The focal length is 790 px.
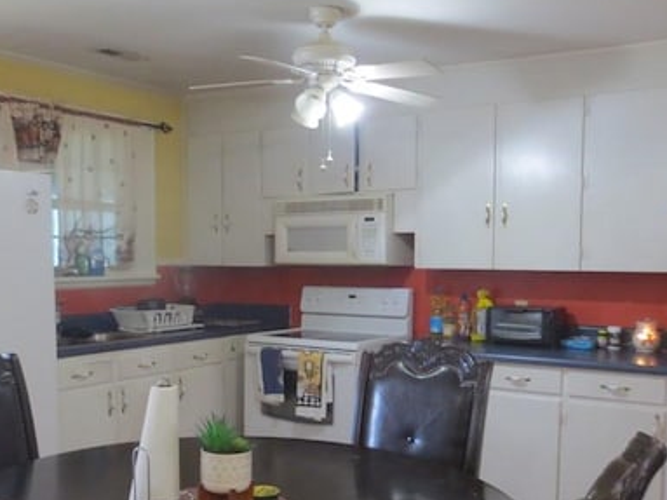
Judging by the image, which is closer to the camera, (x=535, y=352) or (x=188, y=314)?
(x=535, y=352)

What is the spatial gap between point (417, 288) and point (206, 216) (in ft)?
4.45

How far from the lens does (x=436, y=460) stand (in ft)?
7.60

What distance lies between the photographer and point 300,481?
1940mm

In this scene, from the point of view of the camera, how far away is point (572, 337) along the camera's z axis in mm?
3966

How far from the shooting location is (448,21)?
131 inches

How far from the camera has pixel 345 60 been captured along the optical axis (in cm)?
287

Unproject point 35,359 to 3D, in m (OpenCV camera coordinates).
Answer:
(-1.22, 0.45, 3.16)

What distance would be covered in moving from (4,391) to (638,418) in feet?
8.19

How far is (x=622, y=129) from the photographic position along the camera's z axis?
3686 mm

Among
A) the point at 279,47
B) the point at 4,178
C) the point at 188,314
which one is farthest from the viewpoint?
the point at 188,314

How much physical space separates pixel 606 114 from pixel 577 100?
0.15 m

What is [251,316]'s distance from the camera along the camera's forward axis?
4.90 meters

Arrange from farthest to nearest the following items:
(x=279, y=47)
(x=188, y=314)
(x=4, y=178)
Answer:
(x=188, y=314) > (x=279, y=47) > (x=4, y=178)

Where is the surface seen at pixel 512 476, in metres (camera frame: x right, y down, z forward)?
(0.82, 1.04, 3.60)

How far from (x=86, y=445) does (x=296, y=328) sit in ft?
5.14

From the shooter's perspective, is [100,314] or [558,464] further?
[100,314]

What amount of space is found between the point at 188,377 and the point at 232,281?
106 cm

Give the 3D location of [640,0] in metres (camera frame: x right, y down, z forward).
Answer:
(1.14, -0.92, 3.09)

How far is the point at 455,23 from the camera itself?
3.35 metres

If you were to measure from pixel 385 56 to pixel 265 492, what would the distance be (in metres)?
2.57

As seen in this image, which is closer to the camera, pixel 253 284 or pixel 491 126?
pixel 491 126

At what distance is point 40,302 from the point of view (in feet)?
10.5
